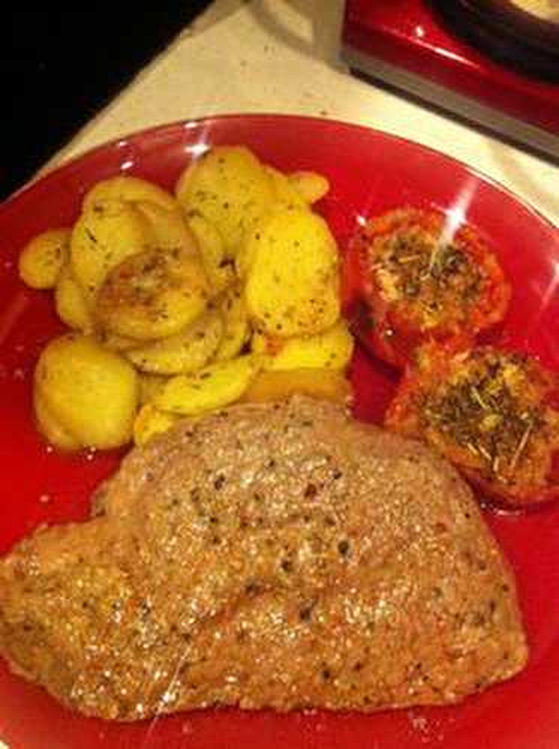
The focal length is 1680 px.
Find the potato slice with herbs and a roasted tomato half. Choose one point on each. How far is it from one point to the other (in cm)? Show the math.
Potato slice with herbs: at (292, 276), depth ≈ 65.1 cm
Roasted tomato half: at (420, 283), depth ≈ 67.2 cm
Difference across the image ≈ 5.1 cm
Depth difference = 67.2 − 65.1 = 2.1 cm
Total distance = √(difference across the image² + depth difference²) = √(5.1² + 2.1²) = 5.5 cm
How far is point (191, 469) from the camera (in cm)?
60.5
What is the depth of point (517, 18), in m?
0.705
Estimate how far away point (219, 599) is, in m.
0.588
